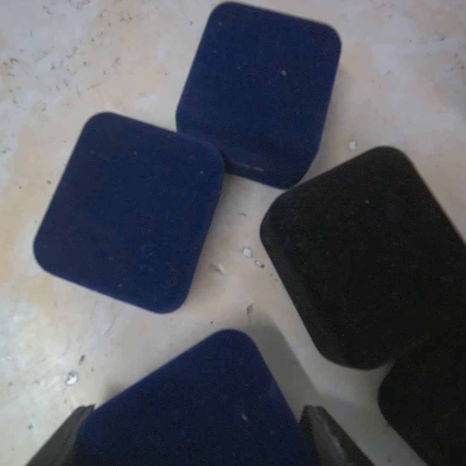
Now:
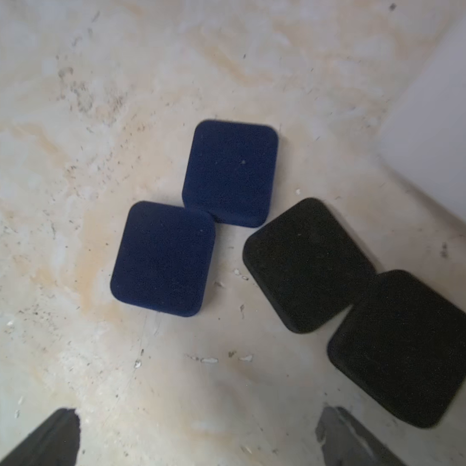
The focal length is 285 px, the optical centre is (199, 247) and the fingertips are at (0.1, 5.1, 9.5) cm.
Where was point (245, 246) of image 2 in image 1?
[270, 212]
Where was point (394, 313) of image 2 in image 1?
out of view
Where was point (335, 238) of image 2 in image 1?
[425, 217]
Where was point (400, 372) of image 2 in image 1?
out of view
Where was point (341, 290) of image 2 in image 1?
[429, 303]
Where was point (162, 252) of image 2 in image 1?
[130, 200]
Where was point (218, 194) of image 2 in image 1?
[237, 118]
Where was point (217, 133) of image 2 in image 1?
[246, 23]
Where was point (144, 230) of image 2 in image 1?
[104, 159]
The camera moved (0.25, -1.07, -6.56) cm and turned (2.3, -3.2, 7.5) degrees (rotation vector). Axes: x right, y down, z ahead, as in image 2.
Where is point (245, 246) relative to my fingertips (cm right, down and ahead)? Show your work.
Match in image 1: (270, 212)
Lens distortion: small
With the camera's turn undone = (270, 212) rotated by (-2.3, 3.2, -7.5) degrees = (282, 213)
Parallax in x = 282 - 245 = 37 px
Pixels from centre = 282 - 199 = 83 px
Depth = (focal length · move right - pixels from centre · move ahead) / parallax = (285 · 0.25 - 83 · (-6.56)) / 37 = (71.25 - (-544.48)) / 37 = 615.73 / 37 = 16.6 cm
Right of the camera = (x - centre x) · depth / focal length = (245 - 199) · 16.6 / 285 = 2.7 cm
Down from the camera = (y - centre y) · depth / focal length = (246 - 247) · 16.6 / 285 = -0.1 cm
From the fingertips = (right, down, depth) - fingertips = (2.7, -0.1, 16.6) - (0.1, 5.1, 9.5) = (2.6, -5.2, 7.1) cm
Would closing now pinch that exact spot? no
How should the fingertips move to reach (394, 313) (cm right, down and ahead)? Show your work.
Match in image 1: out of view, so can't triangulate
Estimated depth ≈ 14.2 cm
Right of the camera ≈ 9.7 cm
Down from the camera ≈ 3.0 cm
From the fingertips = (right, down, depth) - fingertips = (9.7, 3.0, 14.2) - (0.1, 5.1, 9.5) = (9.6, -2.1, 4.7) cm
Would closing now pinch that exact spot? no
